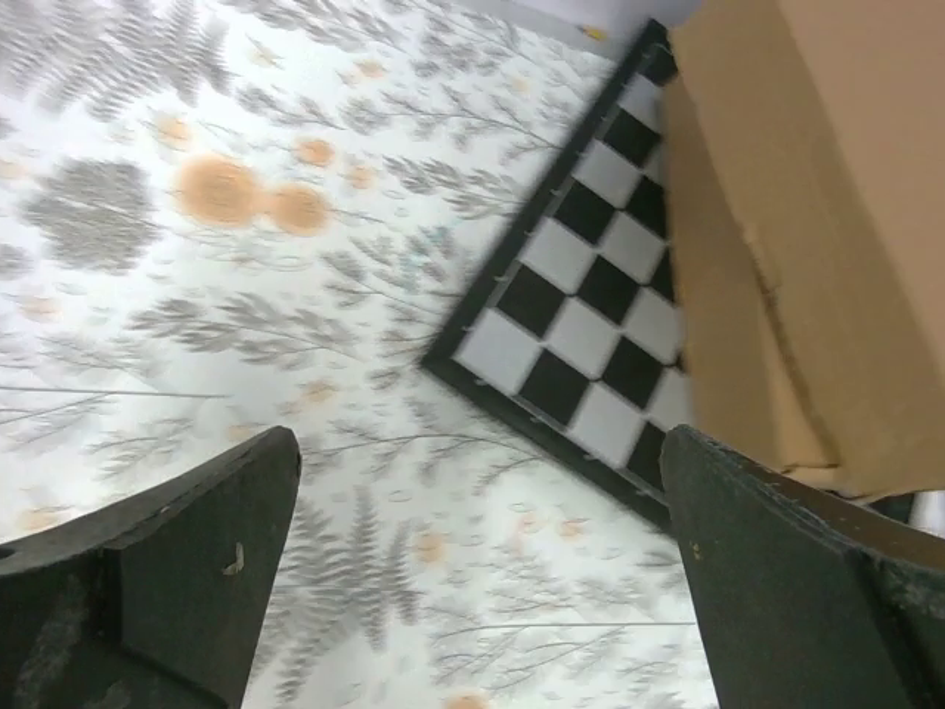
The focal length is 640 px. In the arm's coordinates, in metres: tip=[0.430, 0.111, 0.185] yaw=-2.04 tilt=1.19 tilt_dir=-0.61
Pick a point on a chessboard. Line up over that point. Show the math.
Chessboard: at (557, 346)
Going straight down, the gripper lands at: (365, 499)
Error right in the picture: about 0.097 m
Error up in the picture: about 0.083 m
Picture right, in the arm's axes = (cos(yaw), sin(yaw)) = (cos(-2.04), sin(-2.04)) = (-0.452, -0.892)
Picture up, in the arm's axes = (-sin(yaw), cos(yaw)) = (0.892, -0.452)
Move = error right * picture right + error up * picture up = 0.097 * (-0.452, -0.892) + 0.083 * (0.892, -0.452) = (0.030, -0.124) m
Target = tip + move = (0.430, 0.111) + (0.030, -0.124) = (0.460, -0.013) m
Length of the move = sqrt(0.030^2 + (-0.124)^2) = 0.128 m
Lined up to begin with (within 0.02 m)? 0.128 >= 0.02, so no
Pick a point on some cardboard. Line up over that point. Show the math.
Cardboard: at (905, 170)
Going straight down, the gripper lands at: (365, 499)
Error right in the picture: about 0.217 m
Error up in the picture: about 0.140 m
Picture right, in the arm's axes = (cos(yaw), sin(yaw)) = (cos(-2.04), sin(-2.04)) = (-0.452, -0.892)
Picture up, in the arm's axes = (-sin(yaw), cos(yaw)) = (0.892, -0.452)
Move = error right * picture right + error up * picture up = 0.217 * (-0.452, -0.892) + 0.140 * (0.892, -0.452) = (0.027, -0.257) m
Target = tip + move = (0.430, 0.111) + (0.027, -0.257) = (0.457, -0.146) m
Length of the move = sqrt(0.027^2 + (-0.257)^2) = 0.258 m
Lined up to begin with (within 0.02 m)? 0.258 >= 0.02, so no
